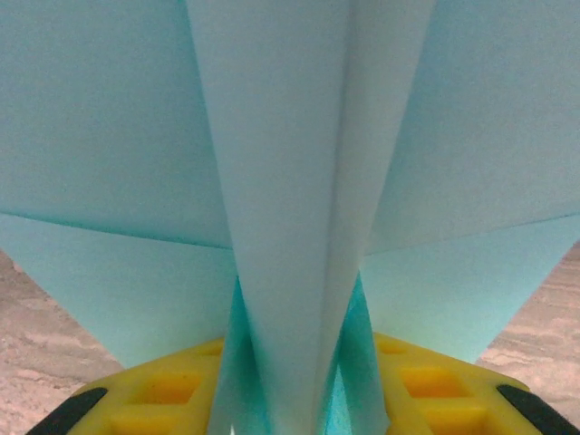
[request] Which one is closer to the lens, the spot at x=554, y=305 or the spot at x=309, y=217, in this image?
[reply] the spot at x=309, y=217
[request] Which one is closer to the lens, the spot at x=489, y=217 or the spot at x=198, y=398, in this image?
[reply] the spot at x=198, y=398
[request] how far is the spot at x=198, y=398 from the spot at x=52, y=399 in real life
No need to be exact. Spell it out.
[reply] sixty-two millimetres
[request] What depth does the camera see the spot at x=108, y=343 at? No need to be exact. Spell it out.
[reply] ninety-one millimetres
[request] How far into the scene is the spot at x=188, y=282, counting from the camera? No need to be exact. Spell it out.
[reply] eighty-six millimetres
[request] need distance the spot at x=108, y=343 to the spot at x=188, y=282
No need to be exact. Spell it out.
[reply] twenty-eight millimetres
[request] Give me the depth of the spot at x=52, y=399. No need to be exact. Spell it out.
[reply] ninety-five millimetres
